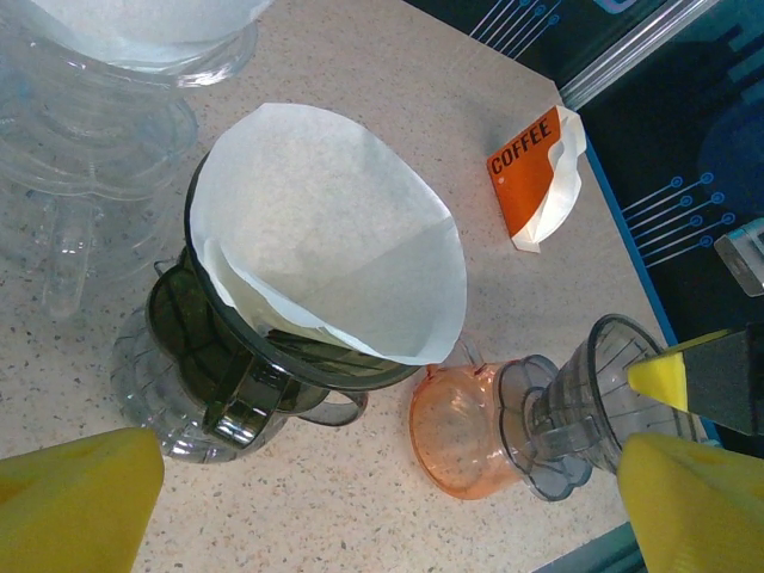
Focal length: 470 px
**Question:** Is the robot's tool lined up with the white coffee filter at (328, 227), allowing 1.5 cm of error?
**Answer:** no

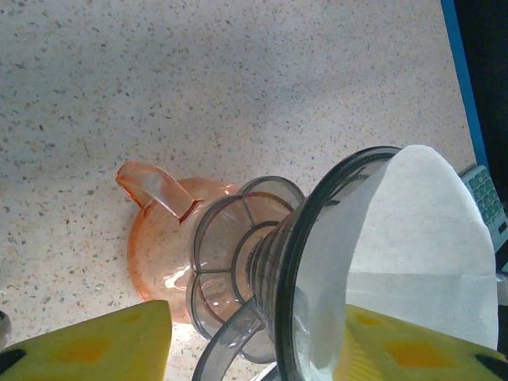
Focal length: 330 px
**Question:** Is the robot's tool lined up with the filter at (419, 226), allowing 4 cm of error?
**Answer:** no

